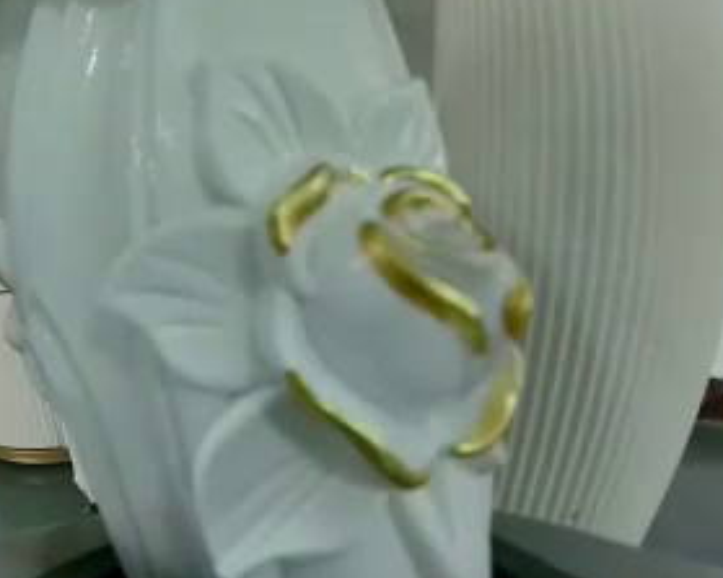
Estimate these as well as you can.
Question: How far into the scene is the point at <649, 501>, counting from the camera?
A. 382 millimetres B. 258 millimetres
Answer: B

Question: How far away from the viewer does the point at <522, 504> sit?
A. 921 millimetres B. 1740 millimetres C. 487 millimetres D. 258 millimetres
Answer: D

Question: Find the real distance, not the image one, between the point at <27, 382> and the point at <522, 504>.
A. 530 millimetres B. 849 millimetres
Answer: A

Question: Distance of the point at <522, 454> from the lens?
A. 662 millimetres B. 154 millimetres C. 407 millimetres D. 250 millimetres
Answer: D

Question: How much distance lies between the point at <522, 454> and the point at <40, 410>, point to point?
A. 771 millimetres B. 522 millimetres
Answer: B

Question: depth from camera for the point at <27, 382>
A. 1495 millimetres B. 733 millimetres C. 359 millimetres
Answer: C

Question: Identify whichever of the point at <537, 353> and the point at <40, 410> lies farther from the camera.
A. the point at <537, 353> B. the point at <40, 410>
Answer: B

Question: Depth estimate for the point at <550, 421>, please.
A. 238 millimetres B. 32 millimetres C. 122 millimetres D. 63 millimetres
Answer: A

